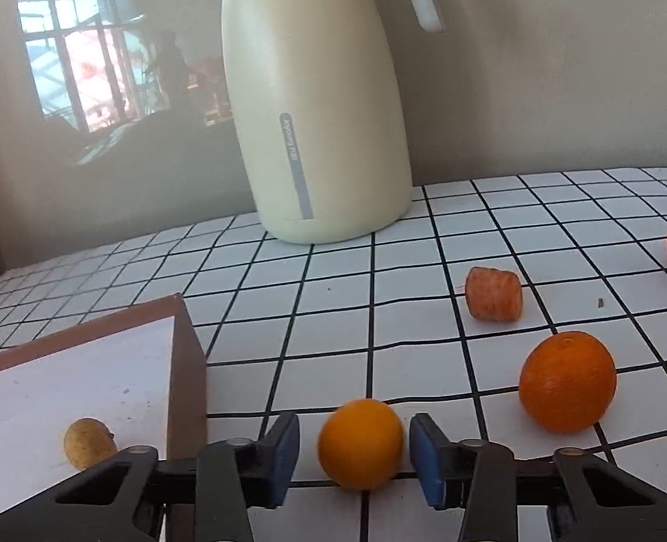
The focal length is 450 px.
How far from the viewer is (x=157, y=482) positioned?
0.272 ft

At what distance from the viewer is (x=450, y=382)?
0.644 ft

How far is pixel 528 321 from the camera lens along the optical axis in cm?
22.1

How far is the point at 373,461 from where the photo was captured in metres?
0.136

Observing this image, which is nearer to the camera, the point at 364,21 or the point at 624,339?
the point at 624,339

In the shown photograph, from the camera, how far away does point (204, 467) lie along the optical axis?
0.084 m

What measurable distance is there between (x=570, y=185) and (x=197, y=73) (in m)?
0.394

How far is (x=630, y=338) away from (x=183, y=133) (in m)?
0.463

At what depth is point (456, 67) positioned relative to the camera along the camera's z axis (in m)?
0.408

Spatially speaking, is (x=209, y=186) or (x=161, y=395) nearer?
(x=161, y=395)

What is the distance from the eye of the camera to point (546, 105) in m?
0.411

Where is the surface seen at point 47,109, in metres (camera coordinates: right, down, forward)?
(-0.365, -0.214, 0.462)

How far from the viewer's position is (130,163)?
49.0cm

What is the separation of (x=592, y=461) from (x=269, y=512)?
0.121m

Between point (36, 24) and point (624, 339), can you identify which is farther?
point (36, 24)

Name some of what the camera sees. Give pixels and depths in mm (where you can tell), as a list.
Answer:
- larger orange (566, 381): 144 mm
- small yellowish fruit (88, 444): 170 mm
- small orange (361, 444): 137 mm
- cream thermos jug (317, 100): 300 mm
- brown box (185, 356)

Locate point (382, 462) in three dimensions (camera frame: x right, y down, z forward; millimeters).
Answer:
(16, 62, 137)

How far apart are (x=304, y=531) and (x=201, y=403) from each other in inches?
3.47
